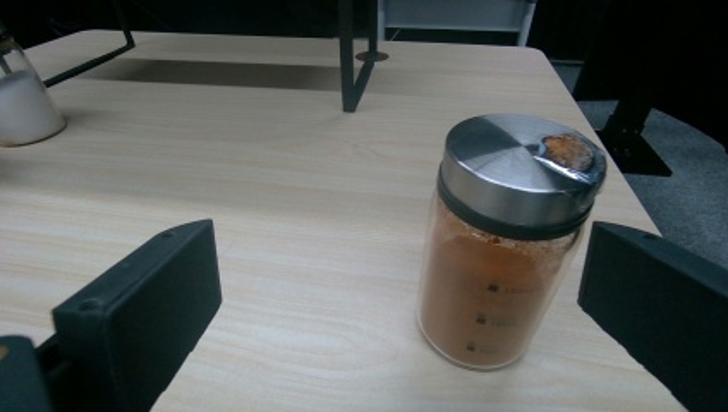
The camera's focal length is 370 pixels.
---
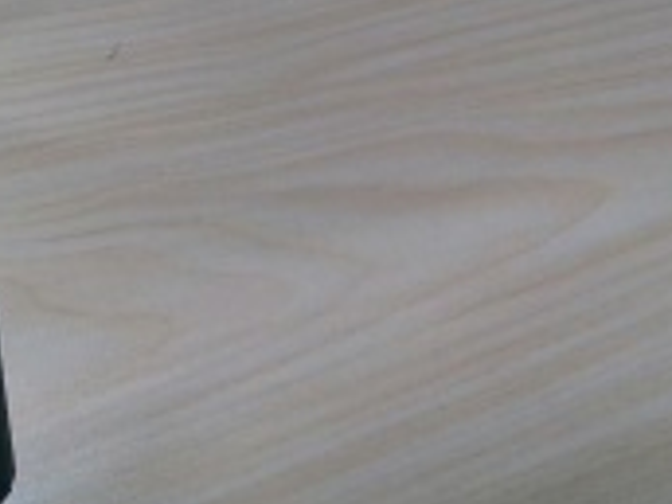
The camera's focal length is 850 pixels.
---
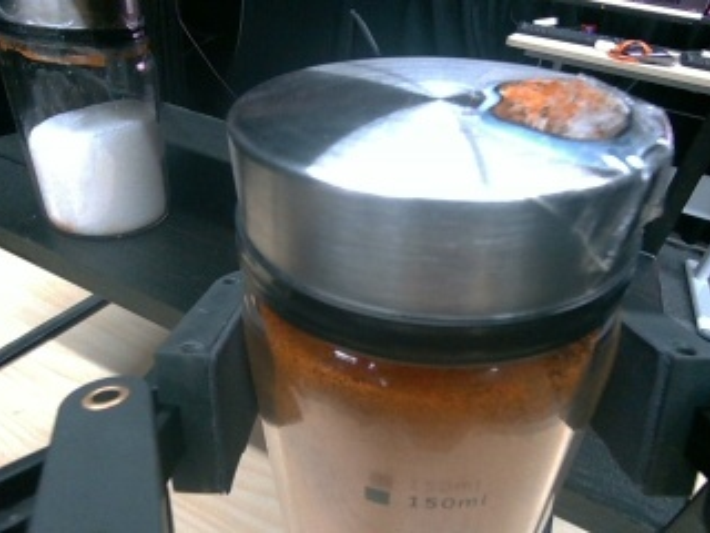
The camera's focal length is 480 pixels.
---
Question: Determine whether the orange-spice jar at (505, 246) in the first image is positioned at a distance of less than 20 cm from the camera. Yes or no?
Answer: yes

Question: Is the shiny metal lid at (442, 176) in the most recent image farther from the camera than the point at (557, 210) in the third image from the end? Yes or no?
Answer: no

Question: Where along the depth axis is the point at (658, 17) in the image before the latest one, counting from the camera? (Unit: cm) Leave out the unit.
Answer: 29.6

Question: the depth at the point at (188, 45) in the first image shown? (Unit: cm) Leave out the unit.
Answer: 57.9

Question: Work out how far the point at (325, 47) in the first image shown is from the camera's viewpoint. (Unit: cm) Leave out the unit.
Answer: 56.7

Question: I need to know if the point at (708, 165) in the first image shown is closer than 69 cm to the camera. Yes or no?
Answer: no

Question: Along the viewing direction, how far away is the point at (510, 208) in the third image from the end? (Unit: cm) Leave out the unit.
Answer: 11.0

